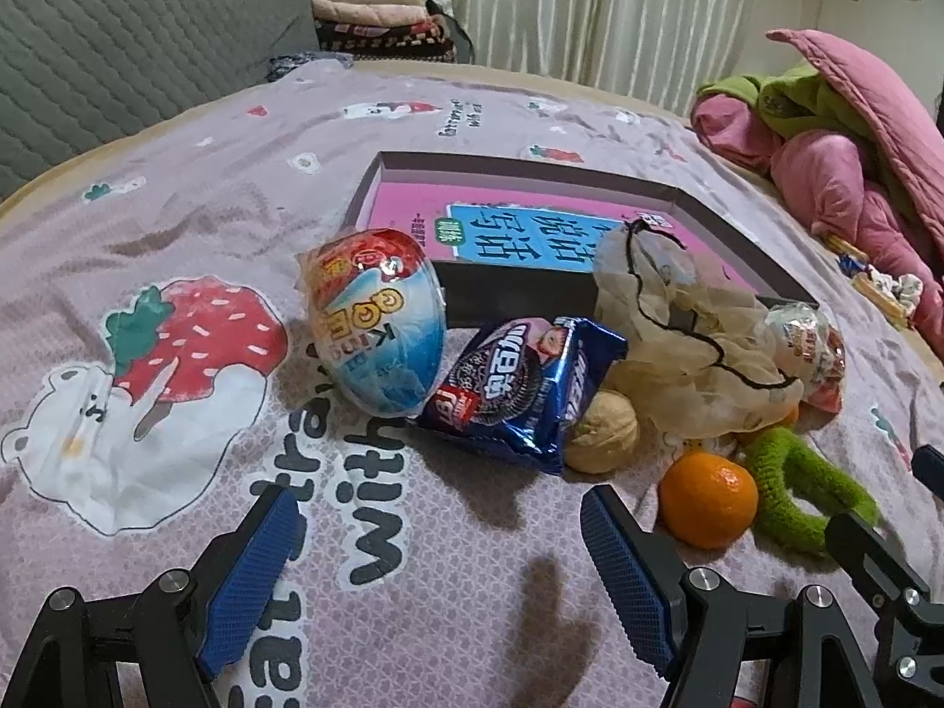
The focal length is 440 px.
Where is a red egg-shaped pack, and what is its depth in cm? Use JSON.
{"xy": [806, 343], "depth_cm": 16.5}
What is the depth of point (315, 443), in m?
0.16
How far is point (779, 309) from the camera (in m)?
0.19
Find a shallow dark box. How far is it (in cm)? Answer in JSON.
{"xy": [524, 168], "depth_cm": 36.9}
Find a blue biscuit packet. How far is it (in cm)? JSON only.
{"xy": [521, 392], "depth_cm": 14.3}
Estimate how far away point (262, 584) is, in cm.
8.7
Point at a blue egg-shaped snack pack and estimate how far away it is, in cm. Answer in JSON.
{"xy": [372, 321], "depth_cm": 14.2}
